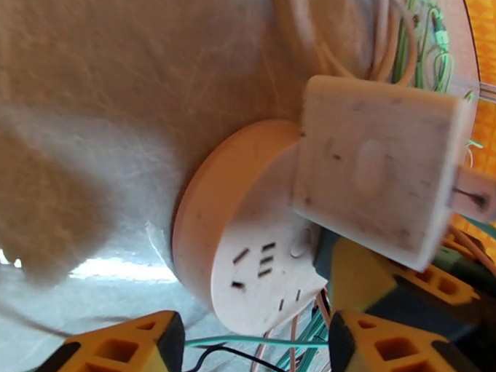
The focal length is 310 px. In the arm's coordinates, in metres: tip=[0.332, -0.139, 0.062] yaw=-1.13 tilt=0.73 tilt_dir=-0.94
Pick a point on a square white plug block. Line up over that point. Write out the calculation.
Square white plug block: at (372, 167)
Going straight down, the gripper lands at: (217, 285)
Error right in the image ≈ 0.037 m
Error up in the image ≈ 0.046 m
Image right, in the arm's axes = (cos(yaw), sin(yaw)) = (cos(-1.13), sin(-1.13)) = (0.427, -0.904)
Image up, in the arm's axes = (-sin(yaw), cos(yaw)) = (0.904, 0.427)
Move = error right × image right + error up × image up = 0.037 × (0.427, -0.904) + 0.046 × (0.904, 0.427) = (0.057, -0.014) m
Goal = tip + move = (0.332, -0.139) + (0.057, -0.014) = (0.389, -0.153) m
Distance to move = √(0.057² + (-0.014)²) = 0.059 m
Lined up before moving (within 0.02 m)? 0.059 ≥ 0.02, so no
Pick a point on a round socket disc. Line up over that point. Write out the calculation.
Round socket disc: at (248, 239)
Going straight down, the gripper lands at: (217, 285)
Error right in the image ≈ 0.014 m
Error up in the image ≈ 0.014 m
Image right, in the arm's axes = (cos(yaw), sin(yaw)) = (cos(-1.13), sin(-1.13)) = (0.427, -0.904)
Image up, in the arm's axes = (-sin(yaw), cos(yaw)) = (0.904, 0.427)
Move = error right × image right + error up × image up = 0.014 × (0.427, -0.904) + 0.014 × (0.904, 0.427) = (0.019, -0.007) m
Goal = tip + move = (0.332, -0.139) + (0.019, -0.007) = (0.351, -0.146) m
Distance to move = √(0.019² + (-0.007)²) = 0.02025 m
Lined up before moving (within 0.02 m)? 0.02025 ≥ 0.02, so no
